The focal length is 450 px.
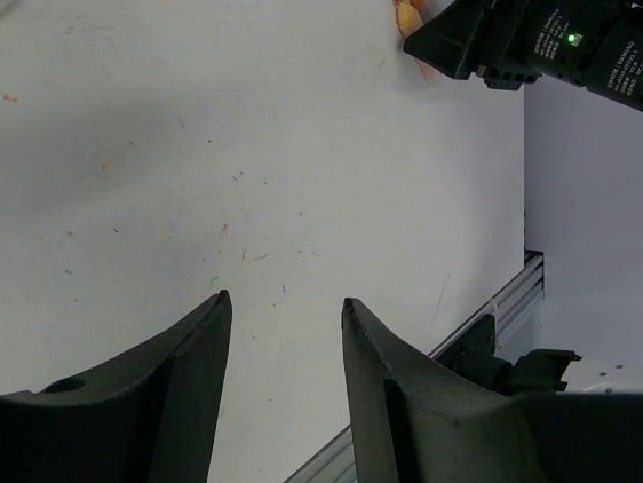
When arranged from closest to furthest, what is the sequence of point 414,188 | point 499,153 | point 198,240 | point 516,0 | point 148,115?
point 148,115 → point 198,240 → point 516,0 → point 414,188 → point 499,153

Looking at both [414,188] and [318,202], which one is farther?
[414,188]

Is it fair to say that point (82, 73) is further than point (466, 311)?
No

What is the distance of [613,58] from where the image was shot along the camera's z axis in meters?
0.314

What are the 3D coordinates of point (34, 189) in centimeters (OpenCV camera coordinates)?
(-15.4, -2.8, 23.3)

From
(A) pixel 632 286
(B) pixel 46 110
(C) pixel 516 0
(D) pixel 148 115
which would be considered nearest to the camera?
(B) pixel 46 110

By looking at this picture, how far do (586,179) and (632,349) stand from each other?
0.942 ft

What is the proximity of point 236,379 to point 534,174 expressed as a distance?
58.9 cm

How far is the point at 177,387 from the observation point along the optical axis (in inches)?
3.43

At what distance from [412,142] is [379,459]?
0.420m

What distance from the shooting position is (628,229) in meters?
0.659

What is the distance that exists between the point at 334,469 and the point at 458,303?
0.861 ft

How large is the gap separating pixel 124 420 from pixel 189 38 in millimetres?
276

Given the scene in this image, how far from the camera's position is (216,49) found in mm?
298

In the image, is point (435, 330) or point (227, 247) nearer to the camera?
point (227, 247)

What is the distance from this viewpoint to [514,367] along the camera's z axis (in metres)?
0.529

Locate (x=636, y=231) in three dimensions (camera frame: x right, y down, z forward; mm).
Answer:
(451, -14, 653)

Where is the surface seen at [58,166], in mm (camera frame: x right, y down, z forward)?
(-144, -41, 240)

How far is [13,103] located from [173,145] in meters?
0.089

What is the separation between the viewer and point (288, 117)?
34.8cm

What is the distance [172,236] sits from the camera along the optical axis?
0.961 ft

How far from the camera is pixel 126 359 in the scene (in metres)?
0.088

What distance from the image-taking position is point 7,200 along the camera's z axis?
0.225 meters
